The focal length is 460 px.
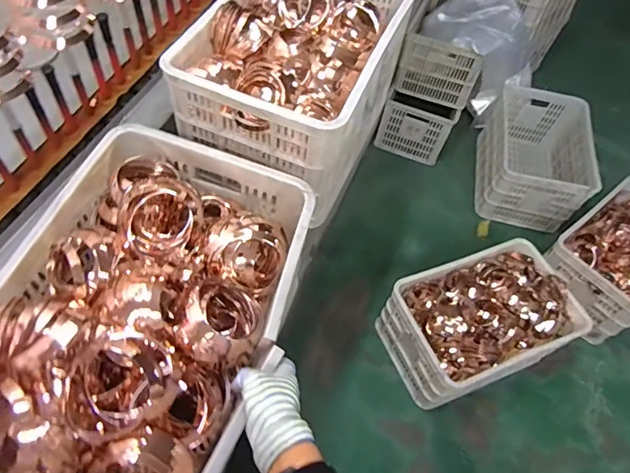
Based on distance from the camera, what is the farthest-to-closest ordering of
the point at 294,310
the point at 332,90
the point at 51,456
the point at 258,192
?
the point at 294,310 → the point at 332,90 → the point at 258,192 → the point at 51,456

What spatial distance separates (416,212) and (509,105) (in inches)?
26.74

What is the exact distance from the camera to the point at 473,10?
189.7 centimetres

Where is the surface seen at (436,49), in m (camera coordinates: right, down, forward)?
(0.462, -0.719, 1.824)

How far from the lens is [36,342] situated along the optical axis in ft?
1.72

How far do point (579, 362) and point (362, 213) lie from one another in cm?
96.2

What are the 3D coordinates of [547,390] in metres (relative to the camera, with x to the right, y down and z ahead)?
(0.806, 0.542, 1.634)

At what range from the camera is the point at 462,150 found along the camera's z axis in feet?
7.26

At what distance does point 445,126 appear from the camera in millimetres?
2026

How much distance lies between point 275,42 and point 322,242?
1.00 metres

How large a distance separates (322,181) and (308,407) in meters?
0.83

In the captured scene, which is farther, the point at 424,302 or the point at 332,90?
the point at 424,302

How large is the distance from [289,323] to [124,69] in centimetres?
95.3

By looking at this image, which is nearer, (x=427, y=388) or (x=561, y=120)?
(x=427, y=388)

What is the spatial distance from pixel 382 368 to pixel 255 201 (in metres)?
1.03

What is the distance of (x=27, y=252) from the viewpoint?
1.991 feet

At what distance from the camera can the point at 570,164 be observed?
2088 mm

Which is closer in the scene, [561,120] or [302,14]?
[302,14]

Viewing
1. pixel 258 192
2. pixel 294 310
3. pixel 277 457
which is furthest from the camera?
pixel 294 310

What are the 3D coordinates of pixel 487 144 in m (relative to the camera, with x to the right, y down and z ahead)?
(0.759, -0.408, 2.102)

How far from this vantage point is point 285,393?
51.4cm

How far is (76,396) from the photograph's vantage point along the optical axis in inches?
21.17

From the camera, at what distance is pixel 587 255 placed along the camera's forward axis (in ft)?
5.50
